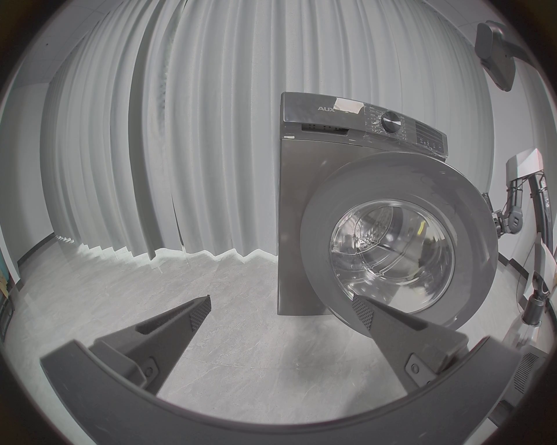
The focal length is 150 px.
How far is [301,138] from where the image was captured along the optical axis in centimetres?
34.2

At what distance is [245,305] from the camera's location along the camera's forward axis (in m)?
0.696

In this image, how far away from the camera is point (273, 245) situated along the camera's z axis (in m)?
1.002

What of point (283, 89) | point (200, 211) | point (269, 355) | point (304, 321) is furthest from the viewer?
point (200, 211)

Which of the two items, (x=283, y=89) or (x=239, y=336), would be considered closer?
(x=239, y=336)

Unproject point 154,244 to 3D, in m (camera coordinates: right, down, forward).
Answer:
(-0.918, 0.170, 0.918)

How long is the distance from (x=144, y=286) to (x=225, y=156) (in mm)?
955

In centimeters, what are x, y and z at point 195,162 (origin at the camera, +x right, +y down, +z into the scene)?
(-49.5, -35.8, 80.7)

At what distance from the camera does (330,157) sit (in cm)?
35.9

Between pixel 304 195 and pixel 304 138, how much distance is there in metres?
0.150

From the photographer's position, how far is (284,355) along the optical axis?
470 mm

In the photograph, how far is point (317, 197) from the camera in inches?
14.65

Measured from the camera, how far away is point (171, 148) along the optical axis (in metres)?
0.733

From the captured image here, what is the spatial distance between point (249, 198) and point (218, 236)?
349mm

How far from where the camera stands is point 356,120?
310mm

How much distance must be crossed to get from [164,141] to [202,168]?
0.317 metres

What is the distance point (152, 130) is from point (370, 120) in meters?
1.105

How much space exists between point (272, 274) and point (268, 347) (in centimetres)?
45.1

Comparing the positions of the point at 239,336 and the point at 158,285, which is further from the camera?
the point at 158,285

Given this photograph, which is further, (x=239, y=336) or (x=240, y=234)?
(x=240, y=234)

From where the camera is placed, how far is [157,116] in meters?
0.638

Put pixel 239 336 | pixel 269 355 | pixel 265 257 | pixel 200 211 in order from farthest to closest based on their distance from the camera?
pixel 265 257 → pixel 200 211 → pixel 239 336 → pixel 269 355

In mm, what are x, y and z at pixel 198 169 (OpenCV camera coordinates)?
(-478, -321, 818)
